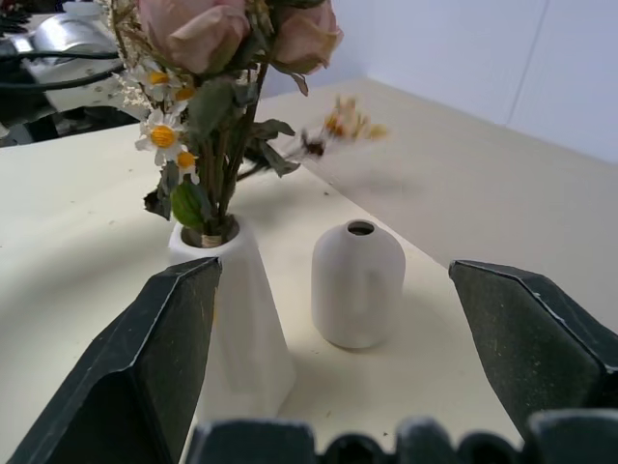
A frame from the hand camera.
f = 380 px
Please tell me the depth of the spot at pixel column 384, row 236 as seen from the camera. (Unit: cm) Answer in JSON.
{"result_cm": 26.6}

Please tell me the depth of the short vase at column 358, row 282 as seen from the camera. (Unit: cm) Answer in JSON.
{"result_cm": 26.4}

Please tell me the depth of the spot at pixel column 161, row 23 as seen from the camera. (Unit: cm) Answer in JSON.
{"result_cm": 13.5}

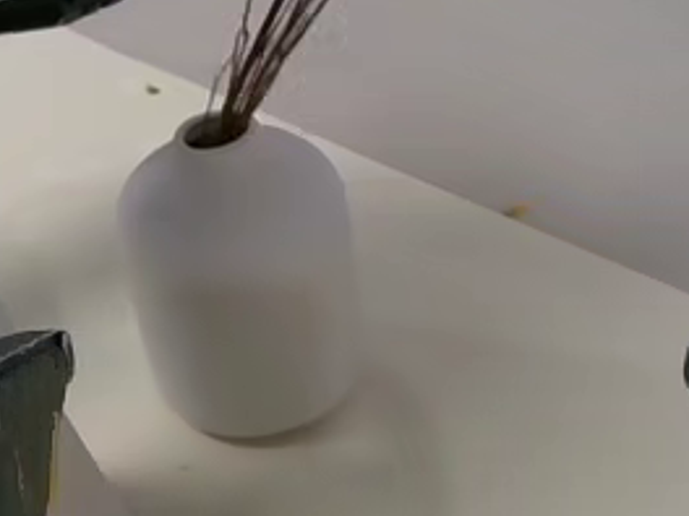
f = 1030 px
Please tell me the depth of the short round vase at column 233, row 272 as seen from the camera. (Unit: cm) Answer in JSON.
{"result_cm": 28.9}

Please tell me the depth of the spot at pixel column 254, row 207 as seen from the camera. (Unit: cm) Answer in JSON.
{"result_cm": 28.7}

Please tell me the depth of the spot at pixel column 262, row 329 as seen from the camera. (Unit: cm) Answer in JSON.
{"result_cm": 29.9}

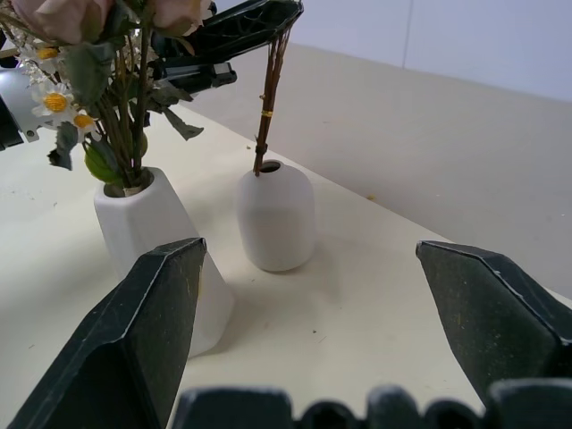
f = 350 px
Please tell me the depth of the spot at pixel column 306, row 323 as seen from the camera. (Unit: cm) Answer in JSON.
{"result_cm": 29.1}

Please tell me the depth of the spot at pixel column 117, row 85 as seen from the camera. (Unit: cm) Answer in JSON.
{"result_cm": 19.2}

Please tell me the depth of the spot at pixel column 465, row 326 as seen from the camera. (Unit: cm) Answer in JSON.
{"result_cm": 7.9}

